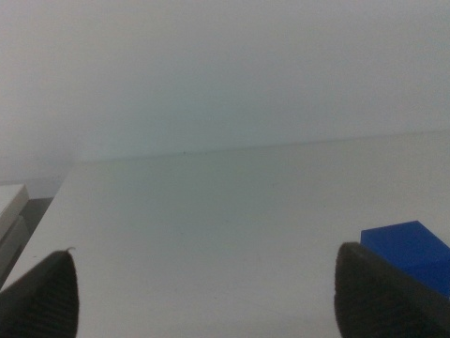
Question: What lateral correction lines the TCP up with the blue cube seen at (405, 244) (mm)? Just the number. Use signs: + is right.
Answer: 162

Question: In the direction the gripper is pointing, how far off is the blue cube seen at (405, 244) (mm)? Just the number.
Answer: 189

